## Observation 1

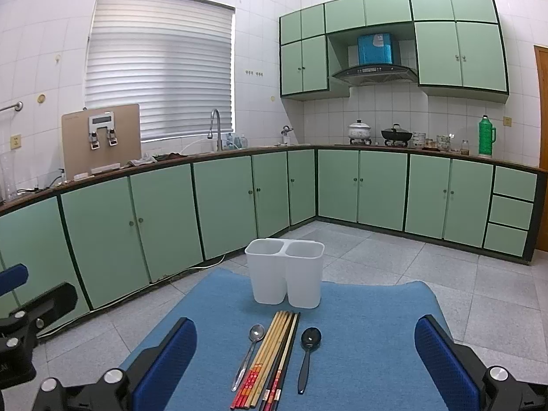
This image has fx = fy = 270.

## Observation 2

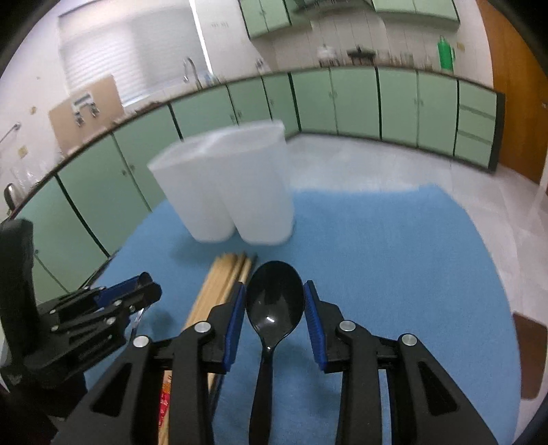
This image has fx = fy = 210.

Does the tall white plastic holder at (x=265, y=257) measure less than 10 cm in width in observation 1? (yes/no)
yes
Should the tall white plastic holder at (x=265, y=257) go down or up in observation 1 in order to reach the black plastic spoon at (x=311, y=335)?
down
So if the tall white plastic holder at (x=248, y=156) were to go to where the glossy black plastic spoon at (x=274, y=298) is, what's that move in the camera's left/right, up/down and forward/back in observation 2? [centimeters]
right by 2.1 cm, down by 9.7 cm, back by 5.4 cm
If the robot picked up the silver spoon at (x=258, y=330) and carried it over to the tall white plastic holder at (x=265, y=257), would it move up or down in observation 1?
up
